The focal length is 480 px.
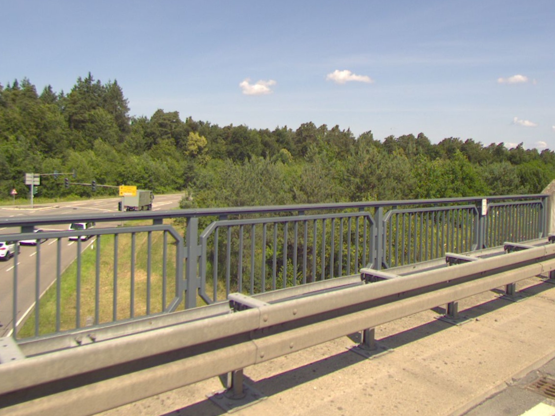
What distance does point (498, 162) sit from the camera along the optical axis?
2632 inches

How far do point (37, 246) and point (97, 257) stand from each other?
8027 mm

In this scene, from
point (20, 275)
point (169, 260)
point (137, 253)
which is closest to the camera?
point (20, 275)

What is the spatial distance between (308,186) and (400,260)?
23776mm

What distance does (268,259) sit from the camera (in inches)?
1636

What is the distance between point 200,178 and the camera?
63.0m

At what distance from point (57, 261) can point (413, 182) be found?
32033 millimetres

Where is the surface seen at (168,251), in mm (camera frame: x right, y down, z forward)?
(-11442, 4312, 50837)

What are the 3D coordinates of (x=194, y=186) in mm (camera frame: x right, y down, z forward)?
(-10667, -2642, 61838)

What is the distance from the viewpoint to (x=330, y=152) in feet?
156

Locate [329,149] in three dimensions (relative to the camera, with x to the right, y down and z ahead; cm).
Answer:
(516, -560, 4797)

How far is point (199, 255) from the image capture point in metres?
47.9

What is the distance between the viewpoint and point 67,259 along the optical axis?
140 feet

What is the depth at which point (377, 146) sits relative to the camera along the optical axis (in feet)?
125

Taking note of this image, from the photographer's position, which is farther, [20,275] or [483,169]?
[483,169]

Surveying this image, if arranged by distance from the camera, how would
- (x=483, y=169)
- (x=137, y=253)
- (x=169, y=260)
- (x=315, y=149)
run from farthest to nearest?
(x=483, y=169)
(x=137, y=253)
(x=169, y=260)
(x=315, y=149)

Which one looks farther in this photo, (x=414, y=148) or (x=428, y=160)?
(x=414, y=148)

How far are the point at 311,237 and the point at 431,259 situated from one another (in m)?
3.61

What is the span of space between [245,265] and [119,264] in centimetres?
1332

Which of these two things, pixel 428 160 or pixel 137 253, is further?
pixel 137 253

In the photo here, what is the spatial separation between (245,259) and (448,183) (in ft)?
69.0

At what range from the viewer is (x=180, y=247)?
2079 inches

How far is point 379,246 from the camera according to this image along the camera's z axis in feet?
41.6
